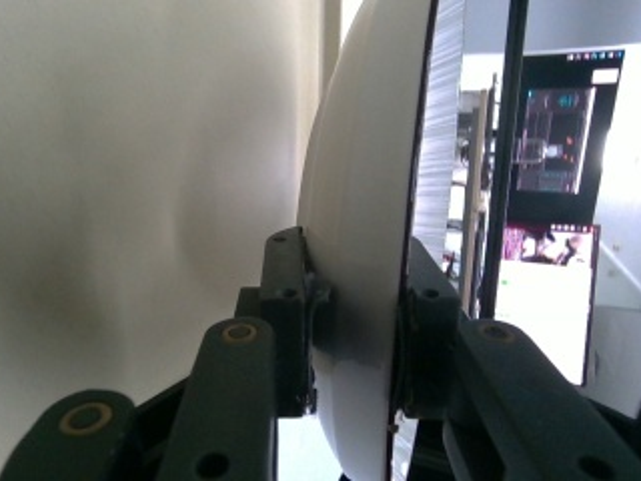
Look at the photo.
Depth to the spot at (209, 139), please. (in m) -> 0.167 meters
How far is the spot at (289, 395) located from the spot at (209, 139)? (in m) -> 0.114 meters
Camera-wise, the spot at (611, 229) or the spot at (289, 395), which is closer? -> the spot at (289, 395)
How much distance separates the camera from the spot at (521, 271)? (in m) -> 2.252 meters
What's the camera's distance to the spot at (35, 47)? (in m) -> 0.101 meters
